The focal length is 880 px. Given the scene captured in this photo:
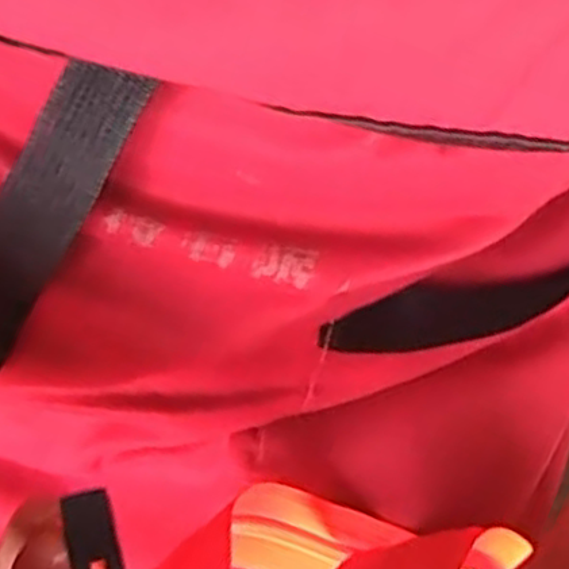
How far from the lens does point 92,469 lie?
1.107 feet

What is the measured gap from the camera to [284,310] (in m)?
0.26

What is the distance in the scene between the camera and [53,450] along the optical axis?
0.34 metres

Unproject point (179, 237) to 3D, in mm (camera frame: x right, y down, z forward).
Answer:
(-30, -14, 255)

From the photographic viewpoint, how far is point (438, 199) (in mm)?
260

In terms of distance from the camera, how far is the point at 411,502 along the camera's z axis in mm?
338

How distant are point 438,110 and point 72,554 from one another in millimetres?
130

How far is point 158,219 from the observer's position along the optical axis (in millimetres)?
252

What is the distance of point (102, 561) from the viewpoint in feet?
0.67

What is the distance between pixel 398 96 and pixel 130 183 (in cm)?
8.9

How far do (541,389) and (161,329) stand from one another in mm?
175

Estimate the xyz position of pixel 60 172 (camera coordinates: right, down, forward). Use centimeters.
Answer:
(-6.0, -3.0, 23.8)

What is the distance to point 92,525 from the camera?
208 millimetres

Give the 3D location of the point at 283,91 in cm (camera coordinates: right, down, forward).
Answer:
(0.0, -4.0, 18.2)

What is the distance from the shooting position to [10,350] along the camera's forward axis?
27.5 cm
